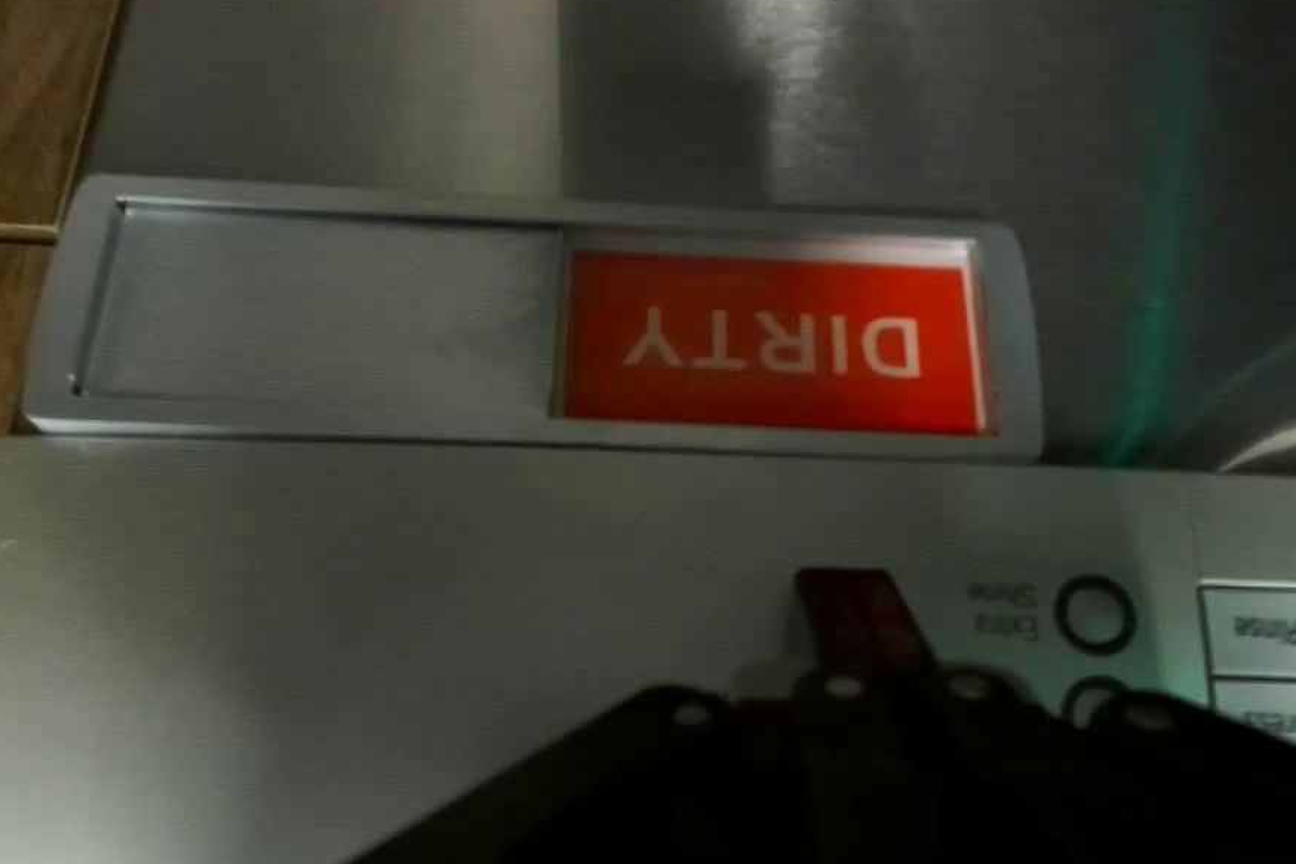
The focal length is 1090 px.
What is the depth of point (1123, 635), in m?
0.175
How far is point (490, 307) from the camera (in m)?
0.194
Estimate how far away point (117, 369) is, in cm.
18.5
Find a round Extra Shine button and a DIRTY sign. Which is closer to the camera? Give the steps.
Round Extra Shine button: pixel (1096, 614), depth ≈ 17.6 cm
DIRTY sign: pixel (777, 341), depth ≈ 19.8 cm
Depths: 17.6 < 19.8
Answer: round Extra Shine button
